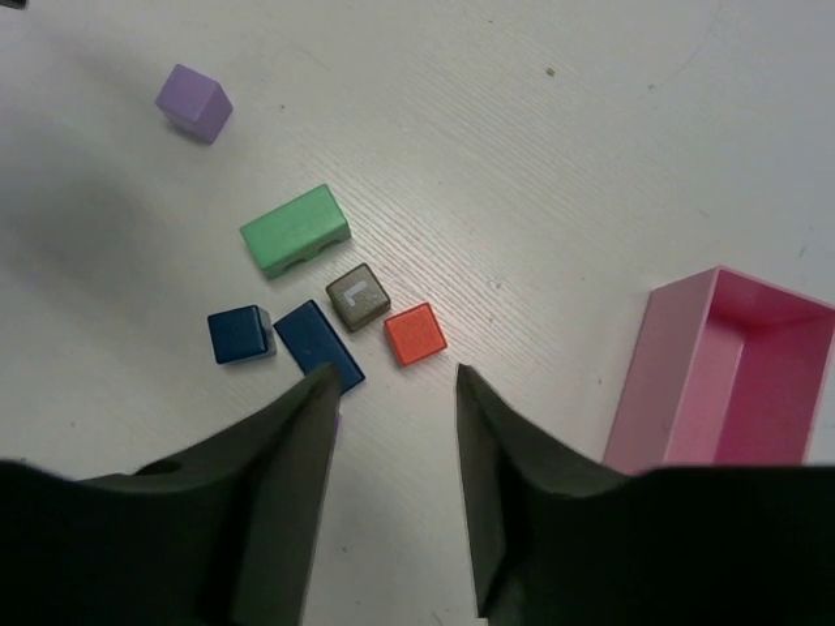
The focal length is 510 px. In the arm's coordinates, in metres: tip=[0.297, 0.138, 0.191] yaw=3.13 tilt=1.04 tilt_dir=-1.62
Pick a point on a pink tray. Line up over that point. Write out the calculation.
Pink tray: pixel (723, 387)
Going straight down, the gripper lands at: (392, 387)
Gap right in the picture ≈ 0.219 m
Gap up in the picture ≈ 0.001 m
Picture right, in the arm's axes = (cos(yaw), sin(yaw)) = (cos(3.13), sin(3.13)) = (-1.000, 0.012)
Picture up, in the arm's axes = (-sin(yaw), cos(yaw)) = (-0.012, -1.000)
Move = gap right * picture right + gap up * picture up = 0.219 * (-1.000, 0.012) + 0.001 * (-0.012, -1.000) = (-0.219, 0.002) m
Goal = tip + move = (0.297, 0.138) + (-0.219, 0.002) = (0.078, 0.140) m
Distance to move = sqrt((-0.219)^2 + 0.002^2) = 0.219 m
Already lined up (within 0.02 m)? 0.219 >= 0.02, so no
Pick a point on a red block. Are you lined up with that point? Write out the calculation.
Red block: pixel (415, 338)
Going straight down, the gripper lands at: (392, 387)
Gap right in the picture ≈ 0.014 m
Gap up in the picture ≈ 0.028 m
Picture right, in the arm's axes = (cos(yaw), sin(yaw)) = (cos(3.13), sin(3.13)) = (-1.000, 0.012)
Picture up, in the arm's axes = (-sin(yaw), cos(yaw)) = (-0.012, -1.000)
Move = gap right * picture right + gap up * picture up = 0.014 * (-1.000, 0.012) + 0.028 * (-0.012, -1.000) = (-0.014, -0.028) m
Goal = tip + move = (0.297, 0.138) + (-0.014, -0.028) = (0.283, 0.110) m
Distance to move = sqrt((-0.014)^2 + (-0.028)^2) = 0.031 m
Lined up (within 0.02 m)? 0.031 >= 0.02, so no
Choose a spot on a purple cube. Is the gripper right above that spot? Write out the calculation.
Purple cube: pixel (192, 101)
Going straight down, the gripper lands at: (392, 387)
Gap right in the picture ≈ -0.124 m
Gap up in the picture ≈ 0.172 m
Picture right, in the arm's axes = (cos(yaw), sin(yaw)) = (cos(3.13), sin(3.13)) = (-1.000, 0.012)
Picture up, in the arm's axes = (-sin(yaw), cos(yaw)) = (-0.012, -1.000)
Move = gap right * picture right + gap up * picture up = -0.124 * (-1.000, 0.012) + 0.172 * (-0.012, -1.000) = (0.122, -0.173) m
Goal = tip + move = (0.297, 0.138) + (0.122, -0.173) = (0.419, -0.035) m
Distance to move = sqrt(0.122^2 + (-0.173)^2) = 0.212 m
Lined up (within 0.02 m)? 0.212 >= 0.02, so no
